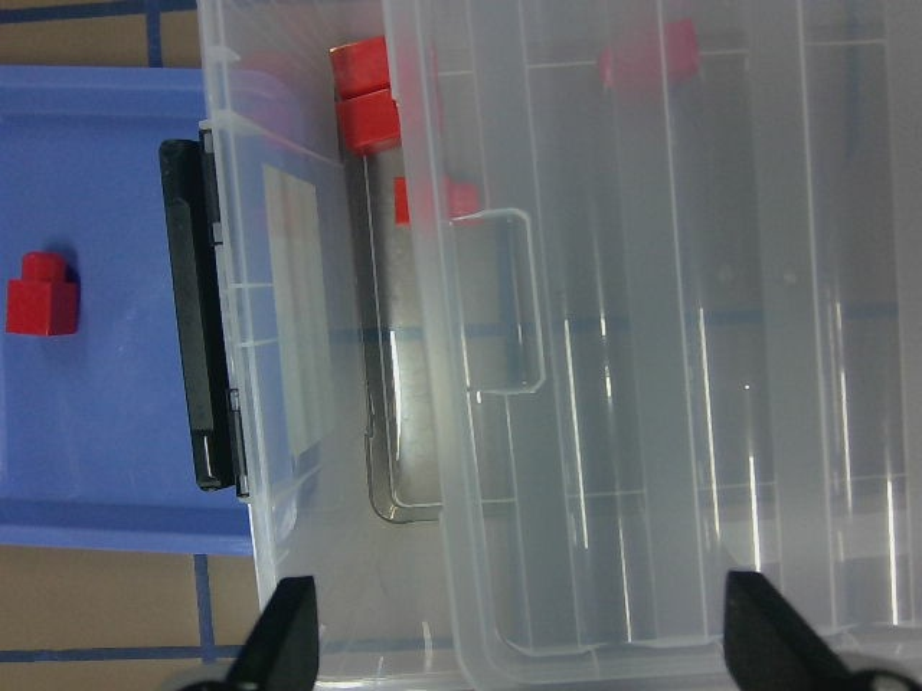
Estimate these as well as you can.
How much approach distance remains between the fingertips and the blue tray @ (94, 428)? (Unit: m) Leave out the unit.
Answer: 0.328
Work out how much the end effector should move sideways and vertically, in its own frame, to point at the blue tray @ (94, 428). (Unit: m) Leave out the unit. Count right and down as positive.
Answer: -0.289, 0.039
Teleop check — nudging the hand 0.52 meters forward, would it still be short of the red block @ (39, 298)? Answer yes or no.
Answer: No
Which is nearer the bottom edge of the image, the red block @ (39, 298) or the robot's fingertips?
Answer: The robot's fingertips
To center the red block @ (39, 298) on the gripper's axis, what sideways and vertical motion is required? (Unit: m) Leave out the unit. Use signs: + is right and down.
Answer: -0.303, -0.058
